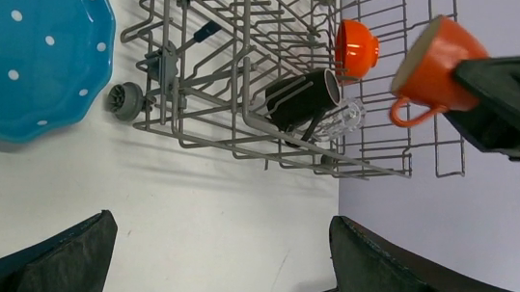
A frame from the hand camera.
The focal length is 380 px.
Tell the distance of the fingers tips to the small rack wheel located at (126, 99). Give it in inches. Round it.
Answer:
9 inches
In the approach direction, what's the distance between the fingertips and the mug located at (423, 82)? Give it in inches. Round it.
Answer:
6 inches
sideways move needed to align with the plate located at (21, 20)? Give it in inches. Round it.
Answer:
6 inches to the left
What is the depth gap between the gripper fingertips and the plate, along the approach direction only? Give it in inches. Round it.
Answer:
7 inches
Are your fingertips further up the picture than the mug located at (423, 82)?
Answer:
no
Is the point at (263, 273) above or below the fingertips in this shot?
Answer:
below
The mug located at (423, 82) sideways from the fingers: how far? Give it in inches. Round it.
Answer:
5 inches to the right
